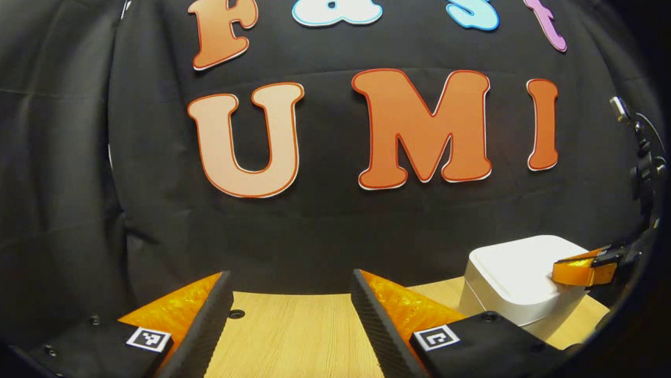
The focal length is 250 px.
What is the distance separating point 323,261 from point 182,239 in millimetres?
397

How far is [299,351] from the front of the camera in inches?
16.43

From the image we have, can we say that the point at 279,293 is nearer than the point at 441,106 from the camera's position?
No

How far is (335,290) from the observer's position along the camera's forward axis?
0.636m

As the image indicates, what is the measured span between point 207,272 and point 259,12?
845 millimetres

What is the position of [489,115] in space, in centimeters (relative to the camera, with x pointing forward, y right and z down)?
(52.6, 40.4, -19.3)

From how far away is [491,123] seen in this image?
53.1 cm

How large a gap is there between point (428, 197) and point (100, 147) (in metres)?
0.906

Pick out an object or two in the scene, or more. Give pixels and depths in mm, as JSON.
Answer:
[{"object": "light wooden tabletop", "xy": [290, 349], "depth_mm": 421}]

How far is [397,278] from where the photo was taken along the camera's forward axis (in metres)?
0.621

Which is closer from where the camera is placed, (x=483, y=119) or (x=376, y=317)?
(x=376, y=317)

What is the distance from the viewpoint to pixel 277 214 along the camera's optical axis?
580mm

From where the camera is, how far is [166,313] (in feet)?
0.273

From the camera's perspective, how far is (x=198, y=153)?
1.913 ft

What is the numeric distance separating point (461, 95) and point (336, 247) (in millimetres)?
514

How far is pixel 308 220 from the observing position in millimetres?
582

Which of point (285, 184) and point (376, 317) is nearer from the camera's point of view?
point (376, 317)

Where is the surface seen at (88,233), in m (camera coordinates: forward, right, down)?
(0.404, -0.631, 0.161)
